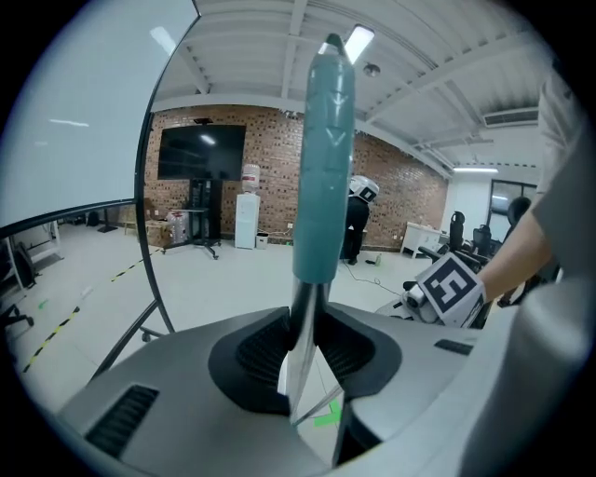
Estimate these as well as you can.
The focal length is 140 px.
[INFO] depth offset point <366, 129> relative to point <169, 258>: 2.7 feet
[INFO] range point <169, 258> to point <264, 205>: 5.3 feet
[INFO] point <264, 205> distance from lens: 7.7 feet
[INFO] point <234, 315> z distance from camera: 3.0 feet
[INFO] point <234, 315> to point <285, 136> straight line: 8.4 feet
